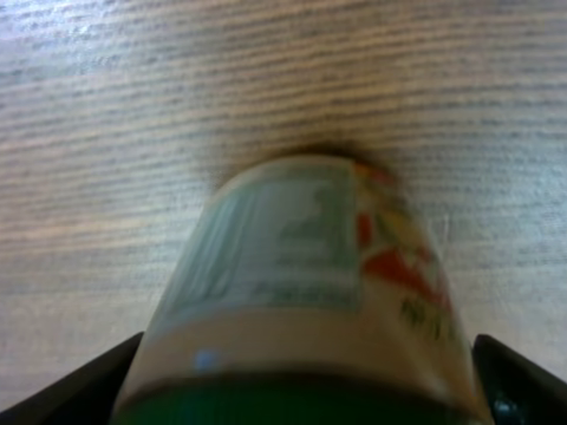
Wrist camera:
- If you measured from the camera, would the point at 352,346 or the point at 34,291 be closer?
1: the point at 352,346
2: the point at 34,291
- 1
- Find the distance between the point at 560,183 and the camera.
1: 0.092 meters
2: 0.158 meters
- 1
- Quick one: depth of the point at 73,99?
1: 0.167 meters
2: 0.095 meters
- 2
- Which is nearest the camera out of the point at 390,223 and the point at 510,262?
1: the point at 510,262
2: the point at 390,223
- 2
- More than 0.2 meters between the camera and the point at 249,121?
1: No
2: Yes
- 1
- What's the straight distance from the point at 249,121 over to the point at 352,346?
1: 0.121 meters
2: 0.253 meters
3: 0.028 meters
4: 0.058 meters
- 4
